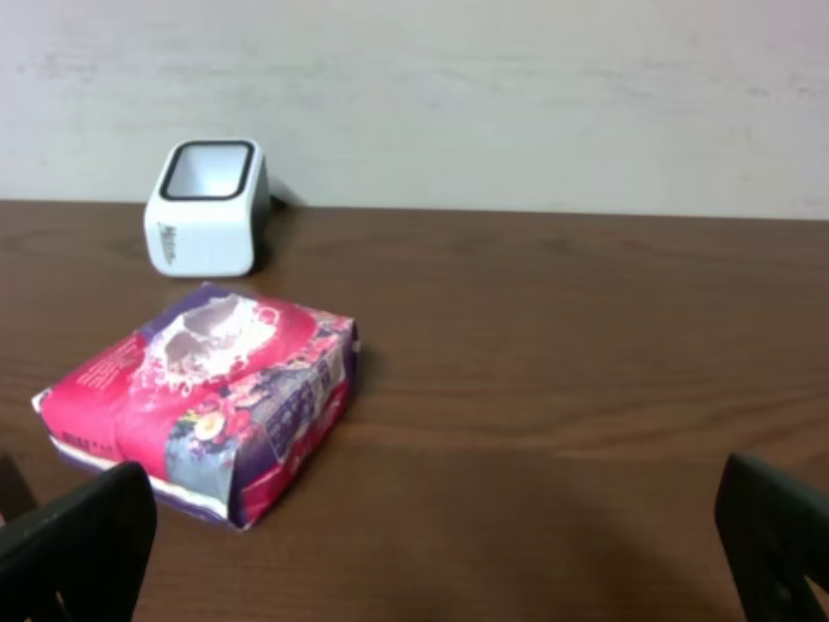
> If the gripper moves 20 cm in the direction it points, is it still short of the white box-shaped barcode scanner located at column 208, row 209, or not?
Yep.
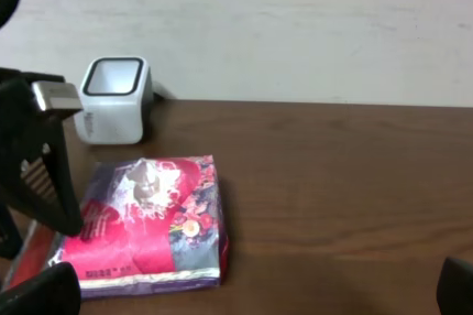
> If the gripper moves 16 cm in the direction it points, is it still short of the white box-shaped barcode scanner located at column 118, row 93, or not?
Yep.
